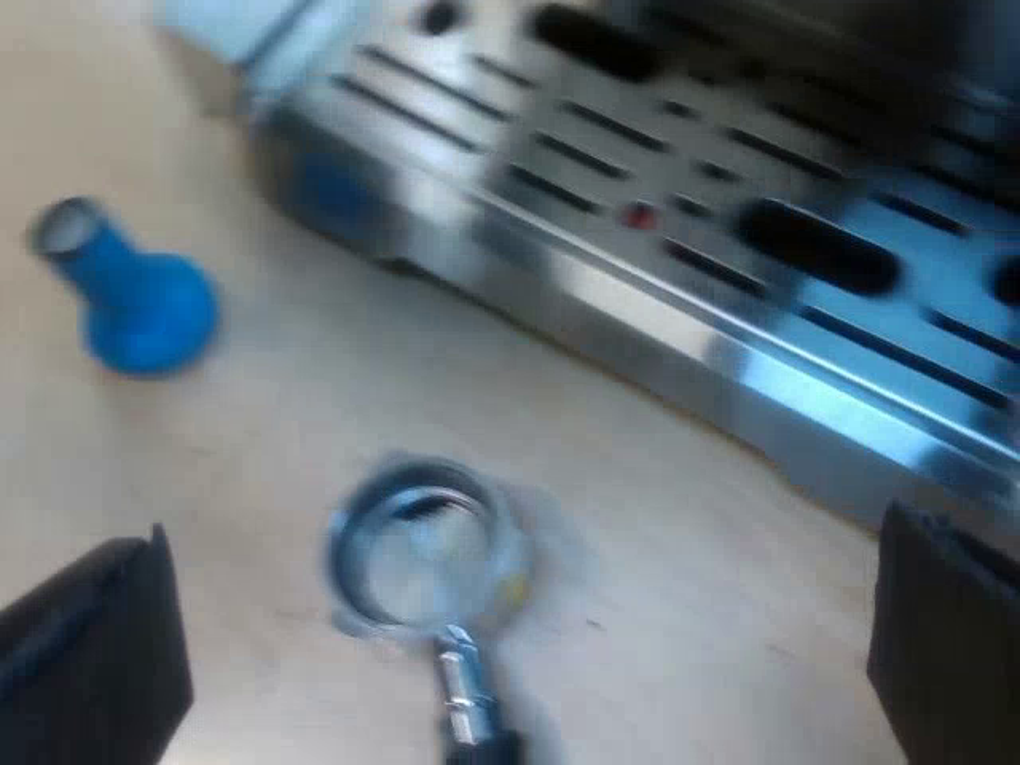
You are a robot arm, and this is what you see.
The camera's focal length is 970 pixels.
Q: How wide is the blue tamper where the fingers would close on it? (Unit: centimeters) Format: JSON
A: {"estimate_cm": 4.2}
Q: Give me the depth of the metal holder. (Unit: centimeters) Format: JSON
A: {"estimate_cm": 33.5}
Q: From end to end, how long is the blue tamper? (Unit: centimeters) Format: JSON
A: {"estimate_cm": 7.5}
